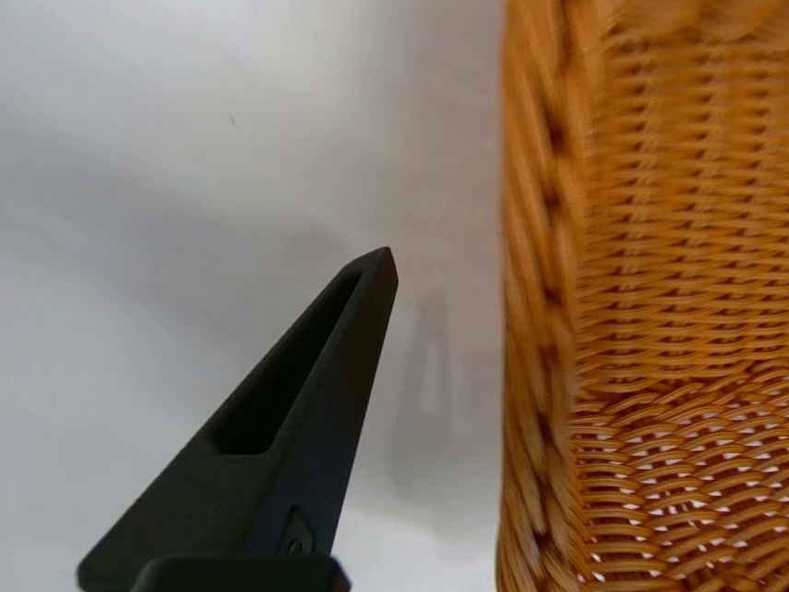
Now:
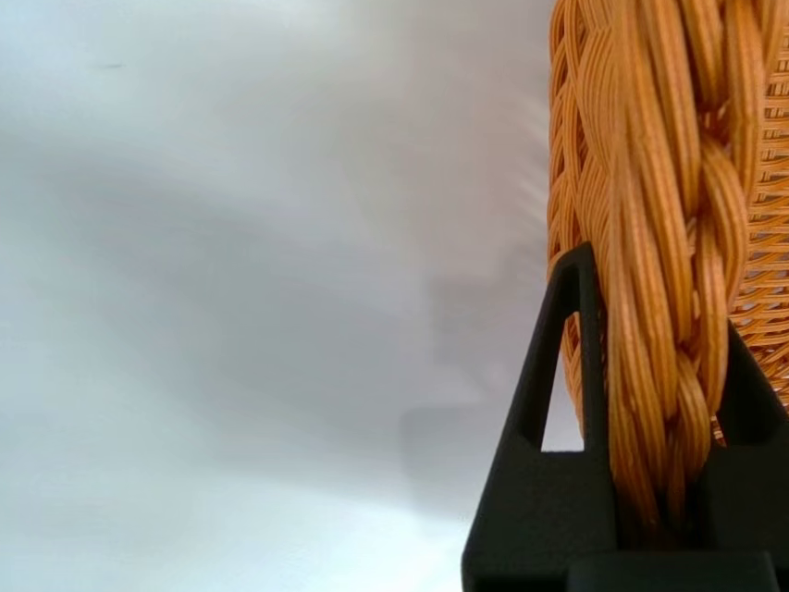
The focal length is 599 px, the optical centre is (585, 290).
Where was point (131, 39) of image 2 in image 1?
[269, 106]
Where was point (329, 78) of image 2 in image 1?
[415, 141]
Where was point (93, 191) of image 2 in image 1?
[223, 223]
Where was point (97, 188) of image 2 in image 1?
[226, 221]
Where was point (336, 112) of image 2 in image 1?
[417, 168]
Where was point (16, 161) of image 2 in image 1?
[172, 197]
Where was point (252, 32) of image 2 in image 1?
[359, 103]
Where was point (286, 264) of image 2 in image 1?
hidden
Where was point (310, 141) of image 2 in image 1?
[394, 191]
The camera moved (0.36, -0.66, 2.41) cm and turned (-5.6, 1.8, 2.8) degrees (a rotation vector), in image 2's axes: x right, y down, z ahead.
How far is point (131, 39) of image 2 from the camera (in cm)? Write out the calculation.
Same point in image 1: (269, 106)
Lens distortion: small
Corrected for the turn = (269, 106) rotated by (5.6, -1.8, -2.8) degrees = (222, 53)
Disparity in x = 222 - 131 = 91 px
Pixels from centre = 222 - 585 = -363 px
Depth = (focal length * move right - pixels from centre * move ahead) / disparity = (599 * 0.36 - (-363) * 2.41) / 91 = (215.64 - (-874.83)) / 91 = 1090.47 / 91 = 12.0 cm
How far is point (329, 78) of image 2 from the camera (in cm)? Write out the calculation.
Same point in image 1: (415, 141)
Lens distortion: small
Corrected for the turn = (415, 141) rotated by (5.6, -1.8, -2.8) degrees = (380, 85)
Disparity in x = 380 - 329 = 51 px
Pixels from centre = 380 - 585 = -205 px
Depth = (focal length * move right - pixels from centre * move ahead) / disparity = (599 * 0.36 - (-205) * 2.41) / 51 = (215.64 - (-494.05)) / 51 = 709.69 / 51 = 13.9 cm
